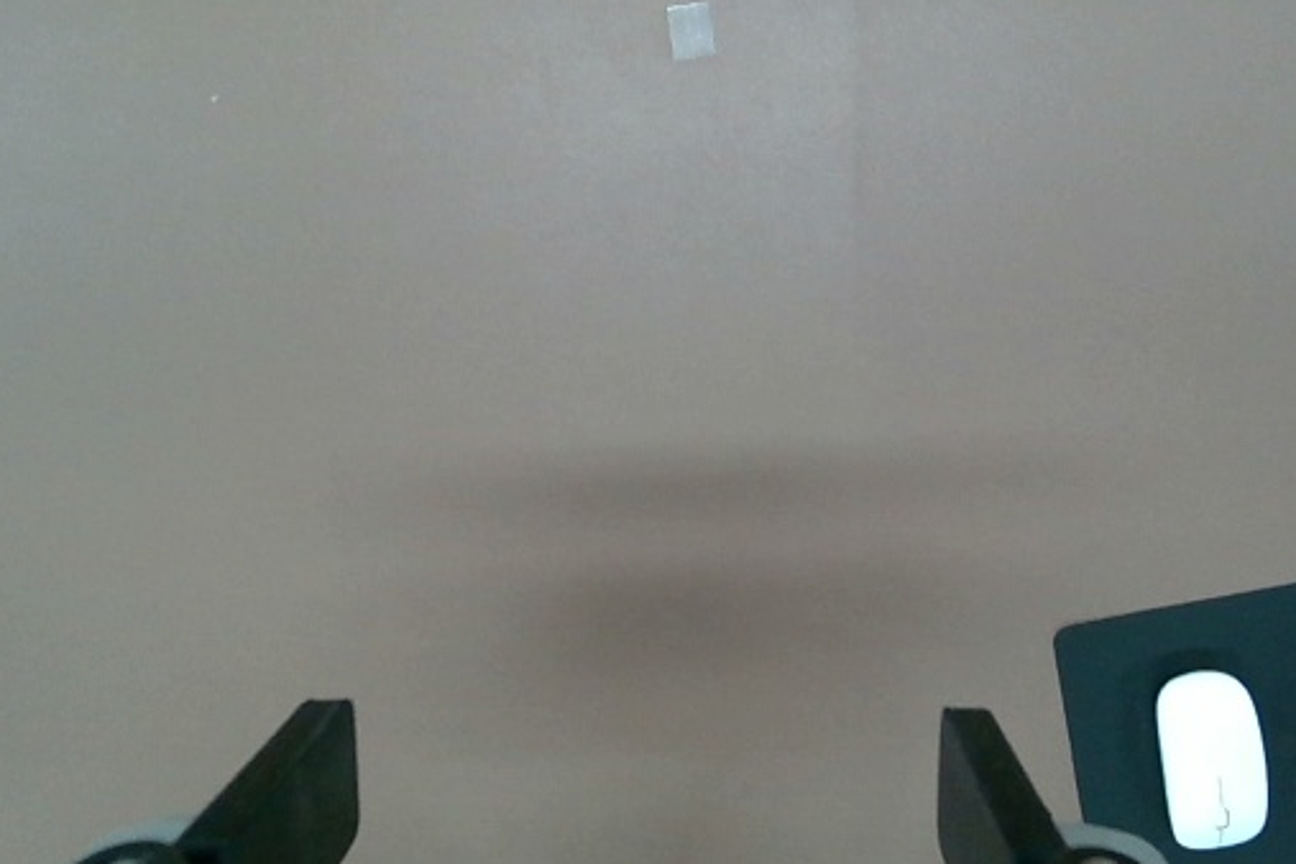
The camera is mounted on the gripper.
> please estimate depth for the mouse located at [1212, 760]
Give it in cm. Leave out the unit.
57.3
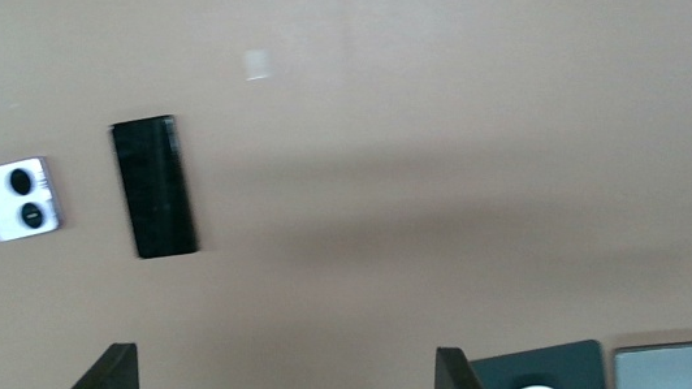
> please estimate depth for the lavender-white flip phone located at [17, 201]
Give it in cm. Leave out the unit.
56.8
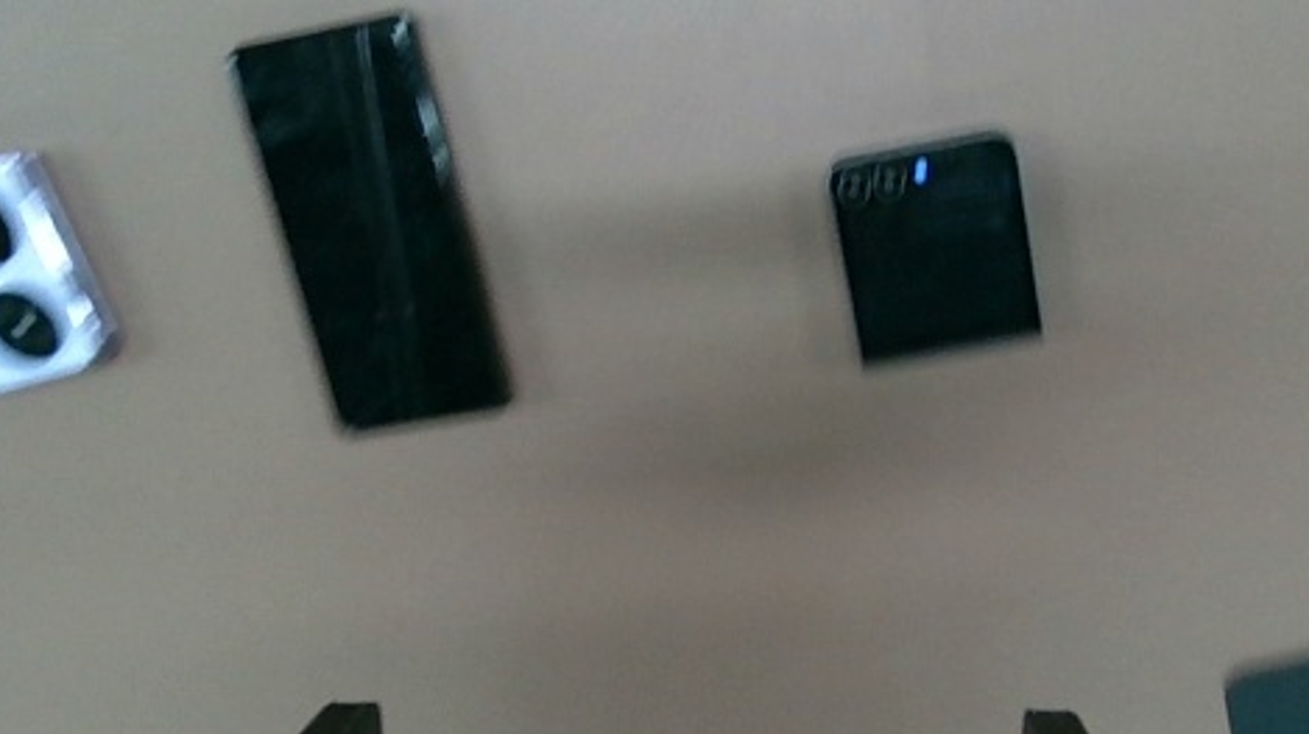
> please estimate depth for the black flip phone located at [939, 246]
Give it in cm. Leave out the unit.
41.1
